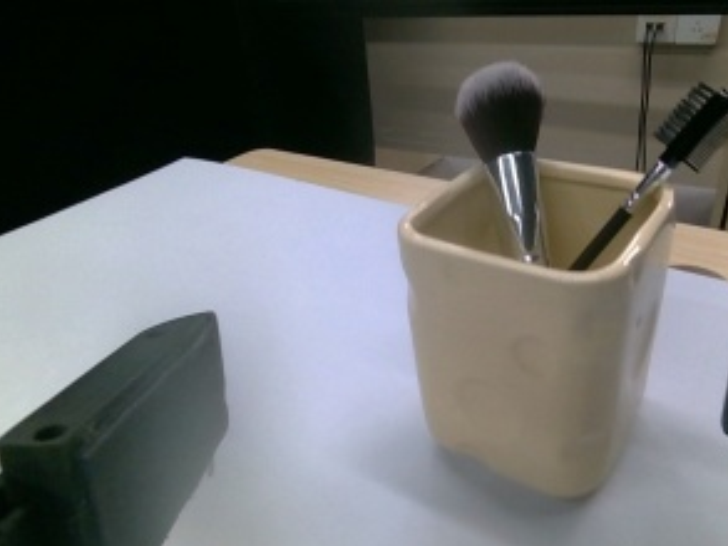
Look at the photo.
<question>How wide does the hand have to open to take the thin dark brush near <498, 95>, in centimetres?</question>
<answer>3.3 cm</answer>
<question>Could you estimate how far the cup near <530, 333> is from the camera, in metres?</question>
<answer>0.168 m</answer>
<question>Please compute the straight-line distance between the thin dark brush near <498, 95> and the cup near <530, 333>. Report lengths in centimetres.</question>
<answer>9.7 cm</answer>
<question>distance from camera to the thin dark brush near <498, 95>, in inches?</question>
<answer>8.2 in</answer>
